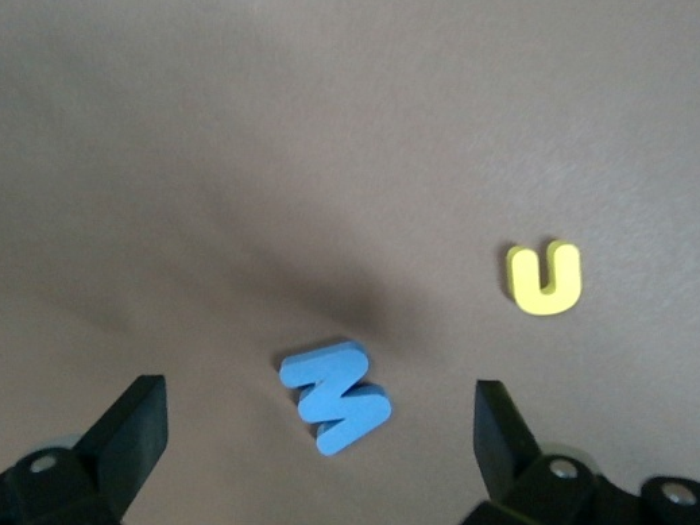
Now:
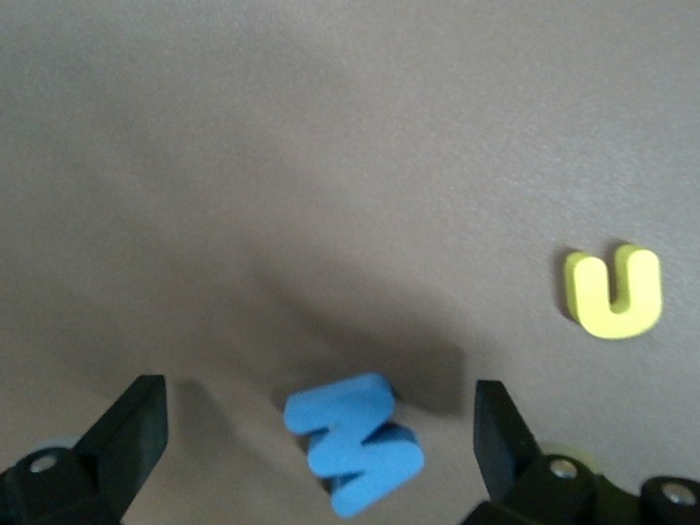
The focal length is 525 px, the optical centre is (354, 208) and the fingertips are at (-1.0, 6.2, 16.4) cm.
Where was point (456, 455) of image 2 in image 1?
[418, 407]
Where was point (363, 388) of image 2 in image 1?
[343, 353]
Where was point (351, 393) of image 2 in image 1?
[334, 357]
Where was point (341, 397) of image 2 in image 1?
[326, 360]
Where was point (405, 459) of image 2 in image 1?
[376, 409]
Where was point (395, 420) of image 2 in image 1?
[369, 379]
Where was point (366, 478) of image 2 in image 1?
[345, 424]
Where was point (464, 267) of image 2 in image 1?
[426, 256]
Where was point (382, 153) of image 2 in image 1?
[350, 152]
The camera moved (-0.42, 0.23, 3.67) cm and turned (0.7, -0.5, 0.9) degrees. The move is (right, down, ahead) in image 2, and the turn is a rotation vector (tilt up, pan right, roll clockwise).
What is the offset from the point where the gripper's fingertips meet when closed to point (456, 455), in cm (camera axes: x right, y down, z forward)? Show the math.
In image 1: (418, 407)
Lens distortion: small
Corrected for the turn = (418, 407) rotated by (-0.7, 0.5, -0.9) degrees = (426, 414)
Disparity in y = 414 - 455 = -41 px
Pixels from centre = 414 - 208 = 206 px
Depth = (focal length · move down - pixels from centre · move ahead) / disparity = (525 · 0.23 - 206 · 3.67) / (-41) = (120.75 - 756.02) / (-41) = -635.27 / (-41) = 15.5 cm
Right of the camera = (x - centre x) · depth / focal length = (456 - 354) · 15.5 / 525 = 3.0 cm
Down from the camera = (y - centre y) · depth / focal length = (455 - 208) · 15.5 / 525 = 7.3 cm
From the fingertips = (right, down, depth) - fingertips = (3.0, 7.3, 15.5) - (-1.0, 6.2, 16.4) = (4.0, 1.1, -0.9) cm
Would the fingertips close on that exact spot? maybe
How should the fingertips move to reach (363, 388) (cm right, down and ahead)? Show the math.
In image 1: (343, 353)
Lens distortion: small
Corrected for the turn = (343, 353) rotated by (-0.7, 0.5, -0.9) degrees = (350, 360)
Disparity in y = 360 - 388 = -28 px
Pixels from centre = 360 - 208 = 152 px
Depth = (focal length · move down - pixels from centre · move ahead) / disparity = (525 · 0.23 - 152 · 3.67) / (-28) = (120.75 - 557.84) / (-28) = -437.09 / (-28) = 15.6 cm
Right of the camera = (x - centre x) · depth / focal length = (363 - 354) · 15.6 / 525 = 0.3 cm
Down from the camera = (y - centre y) · depth / focal length = (388 - 208) · 15.6 / 525 = 5.3 cm
From the fingertips = (right, down, depth) - fingertips = (0.3, 5.3, 15.6) - (-1.0, 6.2, 16.4) = (1.3, -0.9, -0.8) cm
Would the fingertips close on that exact spot? yes
